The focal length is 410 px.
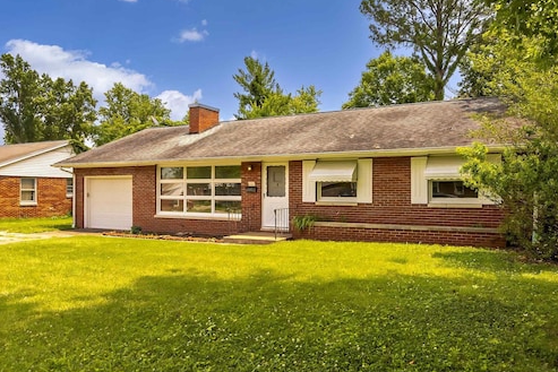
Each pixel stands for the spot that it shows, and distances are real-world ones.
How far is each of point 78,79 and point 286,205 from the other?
49695 millimetres

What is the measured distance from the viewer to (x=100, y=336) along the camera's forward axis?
16.7 feet

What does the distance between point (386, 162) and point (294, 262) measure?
18.3 ft

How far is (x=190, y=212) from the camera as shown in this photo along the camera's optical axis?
1676 cm

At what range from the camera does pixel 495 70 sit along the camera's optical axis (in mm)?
12586

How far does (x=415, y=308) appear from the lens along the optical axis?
550cm

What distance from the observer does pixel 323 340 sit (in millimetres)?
4606

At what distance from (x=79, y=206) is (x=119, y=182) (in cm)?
256

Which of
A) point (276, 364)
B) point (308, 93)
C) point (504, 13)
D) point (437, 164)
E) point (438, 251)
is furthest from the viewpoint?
point (308, 93)

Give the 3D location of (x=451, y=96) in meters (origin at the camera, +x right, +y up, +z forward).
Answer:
(13.79, 7.16, 31.90)

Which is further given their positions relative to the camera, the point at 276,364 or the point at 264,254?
the point at 264,254

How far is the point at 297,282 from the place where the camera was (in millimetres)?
7296

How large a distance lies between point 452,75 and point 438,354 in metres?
30.4

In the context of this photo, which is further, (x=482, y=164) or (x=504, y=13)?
(x=482, y=164)

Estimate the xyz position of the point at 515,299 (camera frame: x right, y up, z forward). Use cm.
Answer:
(340, -162, 564)

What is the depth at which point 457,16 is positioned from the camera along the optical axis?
29.2 meters

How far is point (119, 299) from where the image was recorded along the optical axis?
21.7 feet

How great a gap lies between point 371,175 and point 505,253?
4812 millimetres

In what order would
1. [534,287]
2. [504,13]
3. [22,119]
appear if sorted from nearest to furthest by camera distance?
1. [504,13]
2. [534,287]
3. [22,119]

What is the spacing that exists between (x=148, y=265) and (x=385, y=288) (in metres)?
5.52

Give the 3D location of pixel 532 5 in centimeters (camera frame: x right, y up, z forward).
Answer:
(350, 250, 543)

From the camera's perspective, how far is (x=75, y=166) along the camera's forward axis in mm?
19161

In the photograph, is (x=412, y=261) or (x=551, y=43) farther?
(x=412, y=261)
